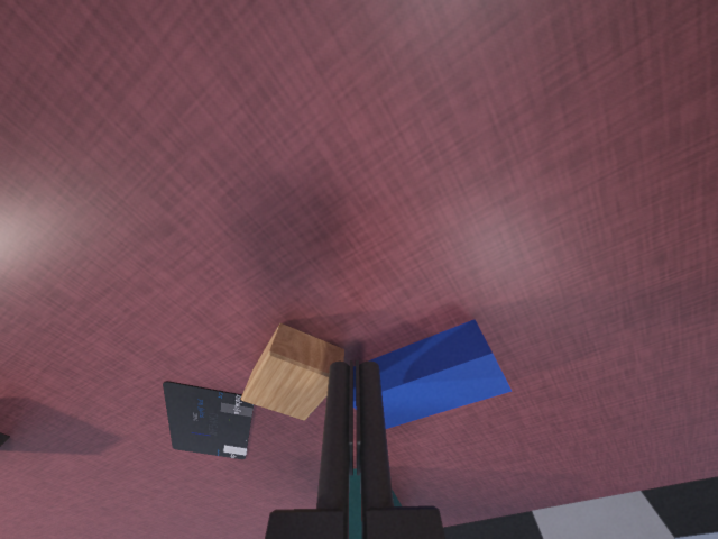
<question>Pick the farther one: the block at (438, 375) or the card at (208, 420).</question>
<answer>The card lies farther out.</answer>
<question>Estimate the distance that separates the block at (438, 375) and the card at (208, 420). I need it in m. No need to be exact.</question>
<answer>About 0.16 m apart.</answer>
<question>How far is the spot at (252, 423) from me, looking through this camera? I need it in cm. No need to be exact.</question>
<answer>I'd say 18 cm.</answer>
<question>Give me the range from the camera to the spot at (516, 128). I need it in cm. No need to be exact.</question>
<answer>Somewhere near 8 cm.</answer>
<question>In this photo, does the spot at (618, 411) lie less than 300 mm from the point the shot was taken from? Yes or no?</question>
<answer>Yes</answer>
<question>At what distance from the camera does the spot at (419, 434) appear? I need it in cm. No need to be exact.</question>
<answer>18 cm or so.</answer>
